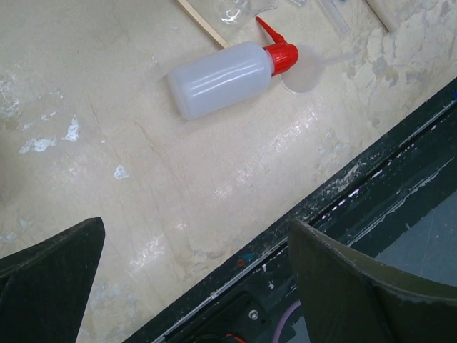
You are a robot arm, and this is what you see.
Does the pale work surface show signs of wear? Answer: Yes, it does.
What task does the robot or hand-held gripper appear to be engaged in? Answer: The gripper appears to be approaching items on a worn work surface, possibly to pick one up.
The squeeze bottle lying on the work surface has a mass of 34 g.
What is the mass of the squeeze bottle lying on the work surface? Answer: The squeeze bottle has a mass of 34 g.
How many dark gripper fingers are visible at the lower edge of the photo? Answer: Two dark gripper fingers are visible.
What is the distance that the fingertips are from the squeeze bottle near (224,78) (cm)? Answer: 21.6cm
